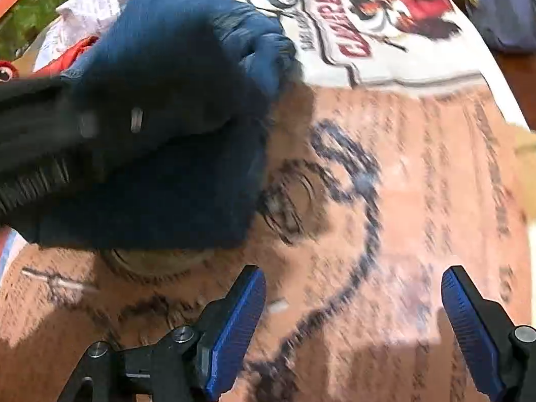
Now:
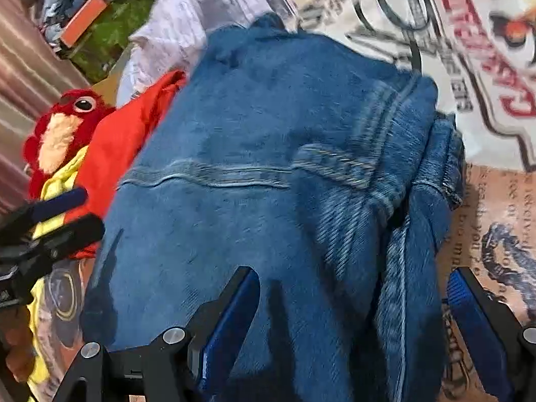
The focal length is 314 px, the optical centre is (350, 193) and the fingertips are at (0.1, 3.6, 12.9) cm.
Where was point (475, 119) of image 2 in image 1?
[315, 56]
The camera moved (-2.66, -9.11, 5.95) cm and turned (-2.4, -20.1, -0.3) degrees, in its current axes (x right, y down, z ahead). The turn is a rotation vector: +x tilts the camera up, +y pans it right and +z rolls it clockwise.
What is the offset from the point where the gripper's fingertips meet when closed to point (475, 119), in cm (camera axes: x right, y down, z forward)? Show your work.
In image 1: (315, 56)
Lens distortion: too large to triangulate
Depth ≈ 21.0 cm
Right of the camera ≈ 9.0 cm
Down from the camera ≈ -5.4 cm
Offset = (right, down, depth) − fingertips = (9.0, -5.4, 21.0) − (0.1, 3.6, 12.9) = (8.9, -9.0, 8.1) cm
Would the fingertips close on that exact spot? no
